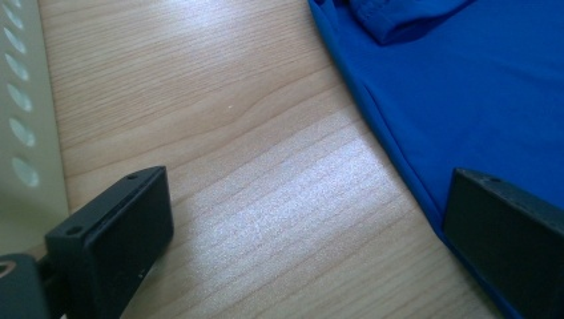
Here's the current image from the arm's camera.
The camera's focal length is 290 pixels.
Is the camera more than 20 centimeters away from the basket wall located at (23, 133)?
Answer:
no
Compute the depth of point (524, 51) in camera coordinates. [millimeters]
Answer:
136 millimeters
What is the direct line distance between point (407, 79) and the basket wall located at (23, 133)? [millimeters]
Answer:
145 millimeters
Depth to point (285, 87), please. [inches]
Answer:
5.0 inches
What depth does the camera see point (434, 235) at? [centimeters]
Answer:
9.7 centimeters
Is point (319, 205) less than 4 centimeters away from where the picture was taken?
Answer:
no
